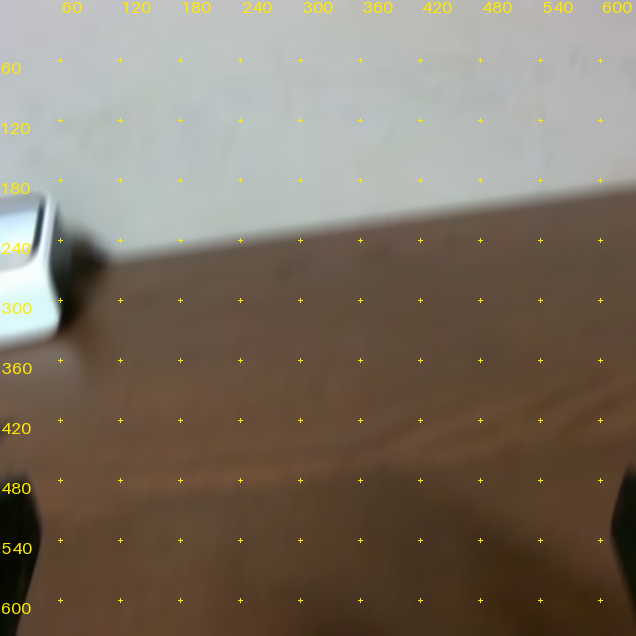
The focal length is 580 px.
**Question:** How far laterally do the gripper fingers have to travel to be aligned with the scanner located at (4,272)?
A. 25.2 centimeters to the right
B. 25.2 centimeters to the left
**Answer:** B.

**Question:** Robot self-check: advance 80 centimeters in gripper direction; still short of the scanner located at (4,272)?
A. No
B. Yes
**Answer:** A.

